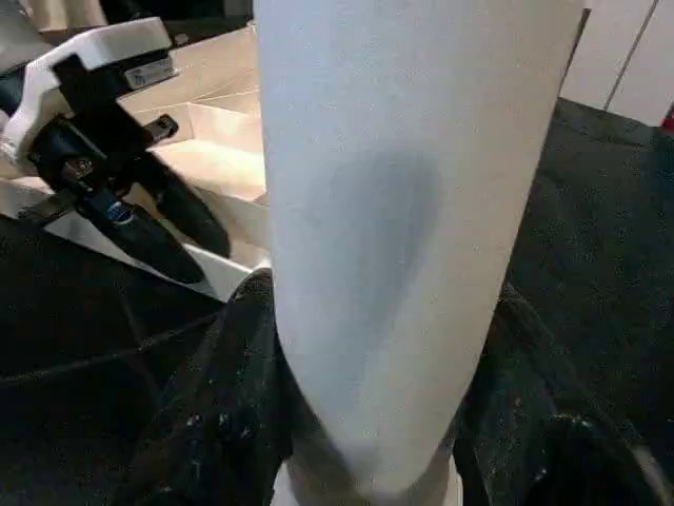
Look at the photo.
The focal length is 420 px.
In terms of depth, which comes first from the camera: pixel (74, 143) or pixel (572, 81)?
pixel (74, 143)
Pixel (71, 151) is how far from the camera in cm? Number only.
21.4
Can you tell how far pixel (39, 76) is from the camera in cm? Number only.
19.1
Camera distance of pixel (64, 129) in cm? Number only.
21.2
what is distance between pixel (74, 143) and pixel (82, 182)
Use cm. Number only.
2.1
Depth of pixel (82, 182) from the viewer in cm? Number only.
21.3
